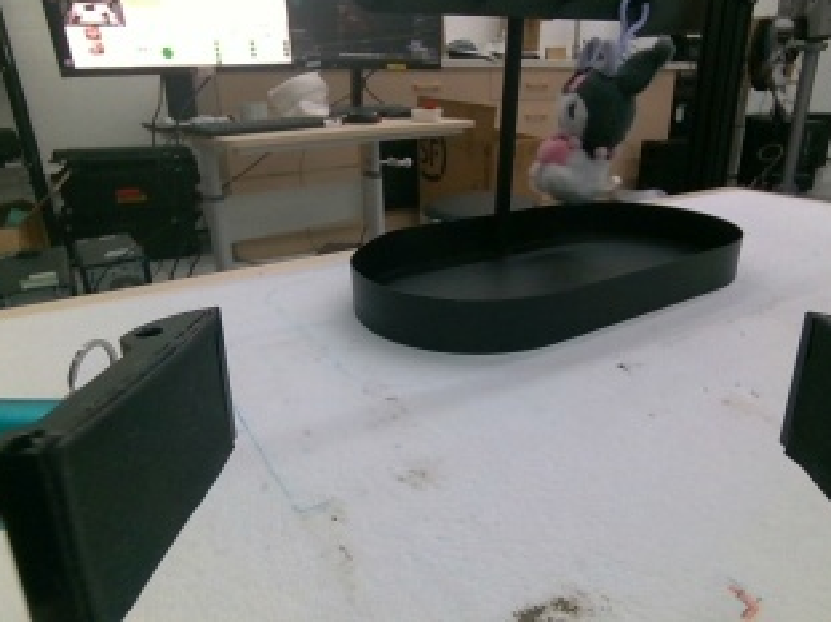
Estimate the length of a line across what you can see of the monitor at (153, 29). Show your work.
Physical span ≈ 57.2 cm
Endpoints: (52, 29), (287, 29)
Span in the image = 287 − 52 = 235 px
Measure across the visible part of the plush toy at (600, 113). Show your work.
Physical span ≈ 5.4 cm
Endpoints: (563, 98), (629, 126)
Span in the image = √((629 − 563)² + (126 − 98)²) = 72 px
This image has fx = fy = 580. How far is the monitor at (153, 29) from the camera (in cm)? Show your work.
Depth = focal length × physical span ÷ span in the image = 580 × 57.2 ÷ 235 = 141.2 cm
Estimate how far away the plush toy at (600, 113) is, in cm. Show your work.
Depth = focal length × physical span ÷ span in the image = 580 × 5.4 ÷ 72 = 43.5 cm
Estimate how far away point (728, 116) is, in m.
1.820
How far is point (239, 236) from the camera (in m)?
1.824
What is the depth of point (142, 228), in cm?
242.4
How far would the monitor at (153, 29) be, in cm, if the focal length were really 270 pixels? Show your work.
Depth = focal length × physical span ÷ span in the image = 270 × 57.2 ÷ 235 = 65.7 cm
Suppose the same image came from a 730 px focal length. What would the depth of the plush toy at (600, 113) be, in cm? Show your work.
Depth = focal length × physical span ÷ span in the image = 730 × 5.4 ÷ 72 = 54.8 cm
